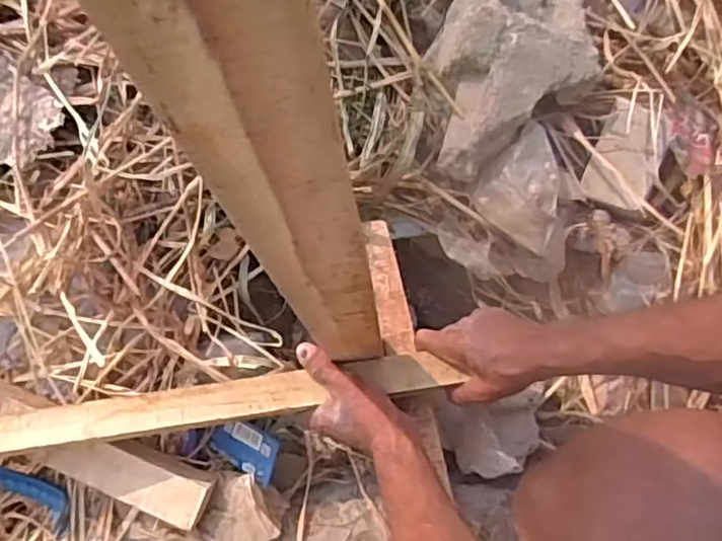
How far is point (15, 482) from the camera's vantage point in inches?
27.71

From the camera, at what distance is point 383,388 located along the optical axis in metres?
0.640

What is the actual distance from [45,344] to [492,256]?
0.522m

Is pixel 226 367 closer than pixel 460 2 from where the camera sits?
Yes

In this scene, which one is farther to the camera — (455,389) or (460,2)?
(460,2)

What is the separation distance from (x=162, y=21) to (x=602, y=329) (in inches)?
19.09

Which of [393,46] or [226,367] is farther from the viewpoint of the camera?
[393,46]

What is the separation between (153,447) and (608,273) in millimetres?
566

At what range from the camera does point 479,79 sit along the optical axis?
2.341 feet

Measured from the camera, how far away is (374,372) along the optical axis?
0.642 m

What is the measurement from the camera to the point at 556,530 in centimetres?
28.6

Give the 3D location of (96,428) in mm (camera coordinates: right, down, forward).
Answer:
(-258, 154, 618)

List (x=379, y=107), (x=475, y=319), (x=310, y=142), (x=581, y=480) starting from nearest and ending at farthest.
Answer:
(x=310, y=142) < (x=581, y=480) < (x=475, y=319) < (x=379, y=107)

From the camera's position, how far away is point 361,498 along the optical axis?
722 mm

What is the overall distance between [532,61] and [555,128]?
0.113 m

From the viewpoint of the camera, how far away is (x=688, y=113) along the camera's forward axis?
744 mm

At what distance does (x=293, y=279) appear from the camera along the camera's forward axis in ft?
1.236

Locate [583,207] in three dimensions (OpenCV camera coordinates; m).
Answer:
(0.265, -0.076, 0.754)

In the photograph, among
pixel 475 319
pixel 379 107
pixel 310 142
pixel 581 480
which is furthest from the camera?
pixel 379 107

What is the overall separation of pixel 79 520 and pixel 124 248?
30.1cm

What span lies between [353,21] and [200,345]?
0.419m

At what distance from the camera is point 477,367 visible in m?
0.626

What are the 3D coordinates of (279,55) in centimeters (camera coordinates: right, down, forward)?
(-2.4, -6.3, 18.4)
